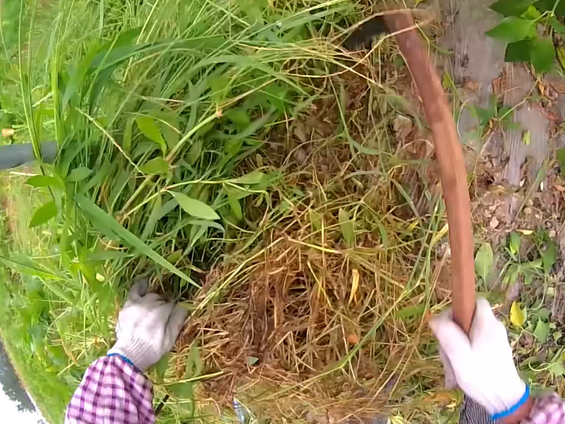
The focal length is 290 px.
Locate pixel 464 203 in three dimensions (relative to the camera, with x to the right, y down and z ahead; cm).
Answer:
(17.3, -1.1, 23.9)

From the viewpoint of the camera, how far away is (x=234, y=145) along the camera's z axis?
15.37 inches

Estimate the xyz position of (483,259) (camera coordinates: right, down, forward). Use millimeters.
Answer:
(461, 103, 549)

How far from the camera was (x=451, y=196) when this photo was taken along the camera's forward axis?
0.809 ft

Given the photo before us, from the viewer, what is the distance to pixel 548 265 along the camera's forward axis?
0.469 metres

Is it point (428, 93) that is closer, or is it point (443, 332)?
point (443, 332)

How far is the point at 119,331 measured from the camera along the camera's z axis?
1.134ft

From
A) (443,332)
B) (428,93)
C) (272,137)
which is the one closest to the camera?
(443,332)

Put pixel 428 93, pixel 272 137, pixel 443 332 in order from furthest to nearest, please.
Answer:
1. pixel 272 137
2. pixel 428 93
3. pixel 443 332

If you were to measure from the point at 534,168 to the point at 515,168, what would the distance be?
0.178 ft

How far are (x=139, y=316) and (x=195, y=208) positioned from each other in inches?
7.22

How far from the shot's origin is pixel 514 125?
1.516ft

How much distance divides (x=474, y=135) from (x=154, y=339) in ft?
2.318

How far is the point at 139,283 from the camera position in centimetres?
41.0

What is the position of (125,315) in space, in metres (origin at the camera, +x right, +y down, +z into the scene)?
(-0.235, 0.144, 0.363)

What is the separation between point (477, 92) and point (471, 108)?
40mm

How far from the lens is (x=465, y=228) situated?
0.235 metres

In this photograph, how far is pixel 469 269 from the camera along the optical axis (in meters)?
0.234

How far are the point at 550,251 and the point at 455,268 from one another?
1.675 ft

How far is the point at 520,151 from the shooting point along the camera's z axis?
0.475 metres

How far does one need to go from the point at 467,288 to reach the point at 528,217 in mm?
480
